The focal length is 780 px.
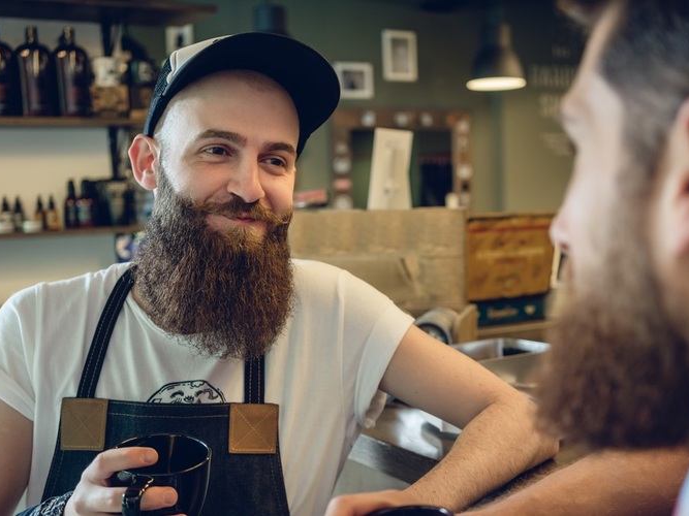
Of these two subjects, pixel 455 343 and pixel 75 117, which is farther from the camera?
pixel 75 117

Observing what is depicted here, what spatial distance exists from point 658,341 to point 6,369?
45.5 inches

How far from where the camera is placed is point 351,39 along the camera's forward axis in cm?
698

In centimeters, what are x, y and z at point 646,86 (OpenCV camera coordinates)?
(22, -13, 57)

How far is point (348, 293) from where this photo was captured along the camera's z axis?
1530mm

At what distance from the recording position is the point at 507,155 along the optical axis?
759cm

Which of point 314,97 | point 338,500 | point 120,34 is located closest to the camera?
point 338,500

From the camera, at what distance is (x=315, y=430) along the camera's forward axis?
141 centimetres

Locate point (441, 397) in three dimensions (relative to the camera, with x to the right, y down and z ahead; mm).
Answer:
(181, 260, 1448)

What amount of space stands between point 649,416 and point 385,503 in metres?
0.36

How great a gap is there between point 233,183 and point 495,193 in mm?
6488

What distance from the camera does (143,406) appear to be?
133 centimetres

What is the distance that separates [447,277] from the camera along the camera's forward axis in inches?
110

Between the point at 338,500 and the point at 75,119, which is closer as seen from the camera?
the point at 338,500

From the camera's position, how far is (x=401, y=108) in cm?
718

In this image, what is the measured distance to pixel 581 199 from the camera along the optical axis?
634mm

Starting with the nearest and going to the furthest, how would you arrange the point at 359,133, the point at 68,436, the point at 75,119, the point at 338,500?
the point at 338,500 < the point at 68,436 < the point at 75,119 < the point at 359,133

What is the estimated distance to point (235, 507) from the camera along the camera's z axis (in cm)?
130

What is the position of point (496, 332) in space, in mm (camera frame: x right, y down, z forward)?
(691, 341, 3527)

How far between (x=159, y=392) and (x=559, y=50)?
24.4 feet

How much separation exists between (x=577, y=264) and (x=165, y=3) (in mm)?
3613

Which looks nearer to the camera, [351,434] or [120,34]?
[351,434]

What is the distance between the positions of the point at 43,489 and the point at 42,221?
8.75ft
